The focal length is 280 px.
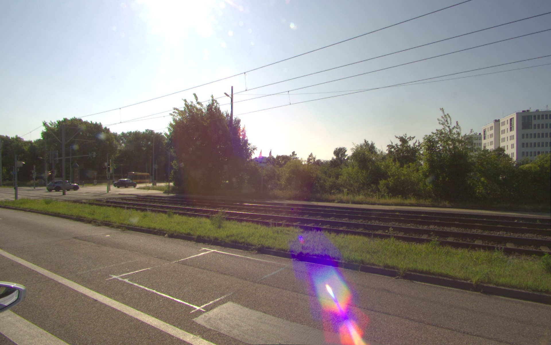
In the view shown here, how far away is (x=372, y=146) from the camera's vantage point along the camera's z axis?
242ft

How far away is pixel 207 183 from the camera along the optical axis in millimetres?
32547

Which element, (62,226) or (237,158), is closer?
(62,226)

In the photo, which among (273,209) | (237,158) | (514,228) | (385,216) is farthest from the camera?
(237,158)

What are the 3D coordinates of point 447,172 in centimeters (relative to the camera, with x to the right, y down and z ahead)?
(1104, -30, 1809)

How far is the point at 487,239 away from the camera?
789 cm

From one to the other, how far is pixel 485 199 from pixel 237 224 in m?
15.9

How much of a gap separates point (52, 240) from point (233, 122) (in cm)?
2489

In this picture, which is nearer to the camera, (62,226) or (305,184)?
(62,226)

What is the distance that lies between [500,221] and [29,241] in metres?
15.7

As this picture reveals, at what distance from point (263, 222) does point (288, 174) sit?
613 inches

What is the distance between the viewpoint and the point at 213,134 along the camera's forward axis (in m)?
28.6

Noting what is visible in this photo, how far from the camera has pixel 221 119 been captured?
99.5 ft

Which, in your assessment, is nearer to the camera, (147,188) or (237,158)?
(237,158)

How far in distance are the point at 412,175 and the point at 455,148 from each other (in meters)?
4.73

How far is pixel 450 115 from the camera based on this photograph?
58.3 feet

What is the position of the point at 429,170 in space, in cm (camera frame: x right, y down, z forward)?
(1025, -43, 1883)

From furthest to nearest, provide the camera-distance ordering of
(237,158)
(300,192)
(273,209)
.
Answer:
1. (237,158)
2. (300,192)
3. (273,209)

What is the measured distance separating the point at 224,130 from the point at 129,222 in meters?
20.6

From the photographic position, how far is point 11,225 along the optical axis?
9160 mm

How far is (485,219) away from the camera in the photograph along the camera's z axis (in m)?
11.6

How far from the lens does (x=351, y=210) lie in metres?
14.9

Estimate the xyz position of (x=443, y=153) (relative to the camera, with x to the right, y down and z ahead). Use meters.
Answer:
(11.23, -1.59, 18.91)
